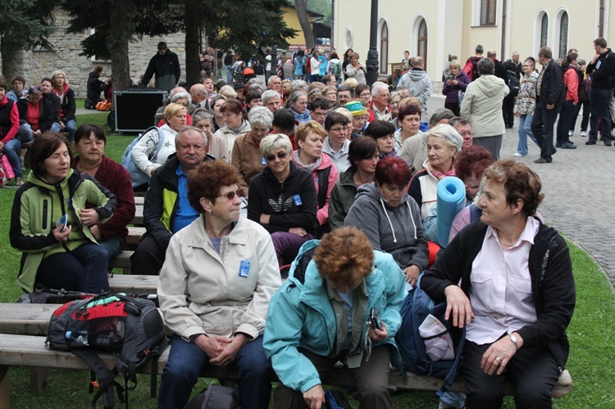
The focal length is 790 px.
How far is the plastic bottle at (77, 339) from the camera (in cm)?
452.7
